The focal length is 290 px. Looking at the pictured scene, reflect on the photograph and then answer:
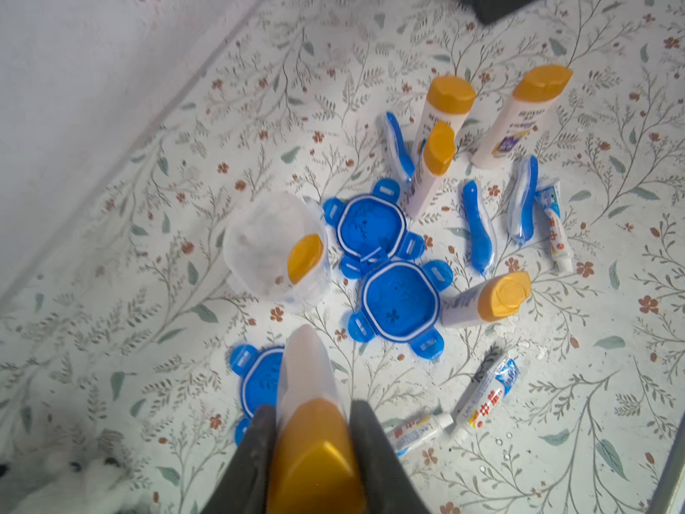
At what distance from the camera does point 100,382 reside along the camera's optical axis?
13.05 inches

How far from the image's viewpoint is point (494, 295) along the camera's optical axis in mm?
224

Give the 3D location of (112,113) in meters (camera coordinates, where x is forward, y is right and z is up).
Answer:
(0.374, -0.320, 0.188)

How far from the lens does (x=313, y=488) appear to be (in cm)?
6.5

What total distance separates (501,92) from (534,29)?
0.121 metres

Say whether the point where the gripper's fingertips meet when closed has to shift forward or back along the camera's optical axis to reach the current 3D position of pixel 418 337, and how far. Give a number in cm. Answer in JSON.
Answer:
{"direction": "forward", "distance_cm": 22.7}

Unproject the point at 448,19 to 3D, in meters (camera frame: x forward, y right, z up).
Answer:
(0.449, 0.159, 0.339)

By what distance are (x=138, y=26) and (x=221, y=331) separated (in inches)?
15.53

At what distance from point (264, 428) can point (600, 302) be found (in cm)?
38.2

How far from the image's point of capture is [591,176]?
36.8 cm

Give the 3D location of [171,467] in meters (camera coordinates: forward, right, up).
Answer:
(0.304, -0.189, -0.218)

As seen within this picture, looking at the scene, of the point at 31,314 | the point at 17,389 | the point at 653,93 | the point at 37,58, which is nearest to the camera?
the point at 37,58

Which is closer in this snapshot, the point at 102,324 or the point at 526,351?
the point at 526,351

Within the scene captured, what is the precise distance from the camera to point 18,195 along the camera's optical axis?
32.0 centimetres

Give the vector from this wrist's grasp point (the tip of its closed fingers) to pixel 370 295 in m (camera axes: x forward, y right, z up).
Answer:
(0.241, 0.038, 0.008)

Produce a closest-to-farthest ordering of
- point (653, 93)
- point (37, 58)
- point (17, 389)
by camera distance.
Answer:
point (37, 58) → point (17, 389) → point (653, 93)

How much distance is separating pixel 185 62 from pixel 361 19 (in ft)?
0.945

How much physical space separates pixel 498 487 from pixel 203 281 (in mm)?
377

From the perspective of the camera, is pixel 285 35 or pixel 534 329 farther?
pixel 285 35

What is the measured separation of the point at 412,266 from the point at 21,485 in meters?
0.447

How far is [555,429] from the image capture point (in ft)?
0.970

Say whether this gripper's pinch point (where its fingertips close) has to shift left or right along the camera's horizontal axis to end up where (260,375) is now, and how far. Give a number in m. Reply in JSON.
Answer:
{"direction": "left", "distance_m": 0.087}

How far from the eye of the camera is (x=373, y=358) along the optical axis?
0.321 meters

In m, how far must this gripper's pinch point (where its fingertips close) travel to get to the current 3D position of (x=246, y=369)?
0.262

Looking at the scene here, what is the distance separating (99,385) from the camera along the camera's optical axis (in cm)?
33.1

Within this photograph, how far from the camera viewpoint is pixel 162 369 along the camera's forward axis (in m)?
0.332

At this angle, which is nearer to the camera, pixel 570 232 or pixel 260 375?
pixel 260 375
